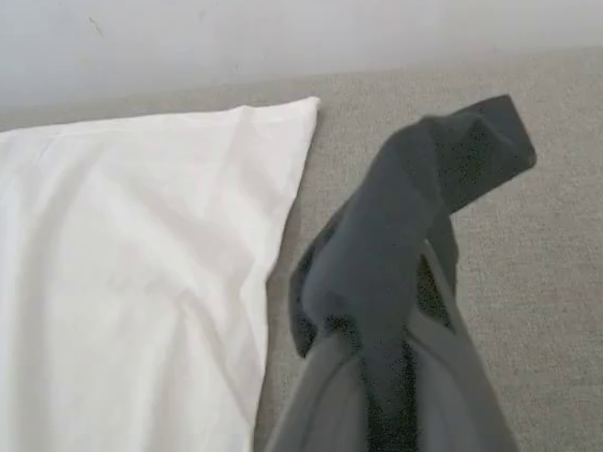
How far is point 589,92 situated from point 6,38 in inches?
22.06

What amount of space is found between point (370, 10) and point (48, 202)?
12.98 inches

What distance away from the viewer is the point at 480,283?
26.7 cm

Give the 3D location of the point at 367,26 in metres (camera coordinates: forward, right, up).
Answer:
(0.521, 0.065, 0.203)

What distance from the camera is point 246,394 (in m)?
0.259

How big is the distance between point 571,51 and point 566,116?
0.094m

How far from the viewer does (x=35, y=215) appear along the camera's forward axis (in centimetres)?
36.1

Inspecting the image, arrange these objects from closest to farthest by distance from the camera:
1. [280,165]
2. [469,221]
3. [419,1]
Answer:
[469,221] < [280,165] < [419,1]

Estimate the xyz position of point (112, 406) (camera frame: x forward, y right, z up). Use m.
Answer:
(0.265, -0.084, -0.082)

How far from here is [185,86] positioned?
600 millimetres

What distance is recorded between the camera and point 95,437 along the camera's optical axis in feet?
0.849

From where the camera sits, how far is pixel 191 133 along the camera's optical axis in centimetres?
39.4

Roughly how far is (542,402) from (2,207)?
1.129 ft

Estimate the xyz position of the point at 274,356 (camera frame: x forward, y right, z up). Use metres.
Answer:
(0.269, -0.012, -0.063)

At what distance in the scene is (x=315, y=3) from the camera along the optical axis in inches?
20.00

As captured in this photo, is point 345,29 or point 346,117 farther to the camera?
point 345,29

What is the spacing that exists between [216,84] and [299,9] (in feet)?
0.436

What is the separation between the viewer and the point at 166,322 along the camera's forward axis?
0.286 m

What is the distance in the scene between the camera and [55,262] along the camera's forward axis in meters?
0.332

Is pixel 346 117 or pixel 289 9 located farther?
pixel 289 9

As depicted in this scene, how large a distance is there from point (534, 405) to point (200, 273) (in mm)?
182

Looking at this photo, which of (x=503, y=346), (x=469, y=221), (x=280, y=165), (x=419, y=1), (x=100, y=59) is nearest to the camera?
(x=503, y=346)
